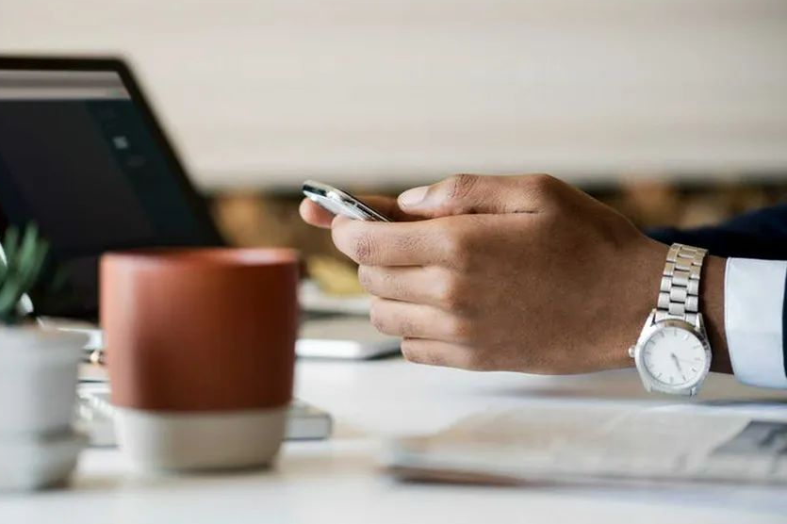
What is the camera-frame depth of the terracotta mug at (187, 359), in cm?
91.8
